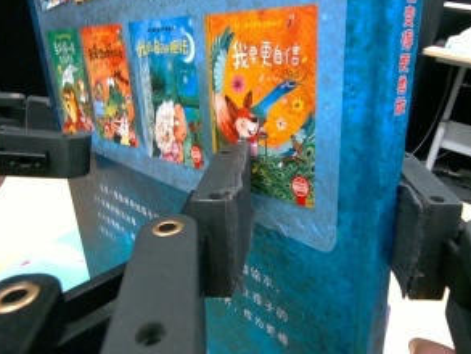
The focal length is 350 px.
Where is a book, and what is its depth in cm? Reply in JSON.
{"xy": [161, 37], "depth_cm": 13.3}
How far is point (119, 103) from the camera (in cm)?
17.7
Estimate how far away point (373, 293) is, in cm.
9.0
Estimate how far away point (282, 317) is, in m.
0.122
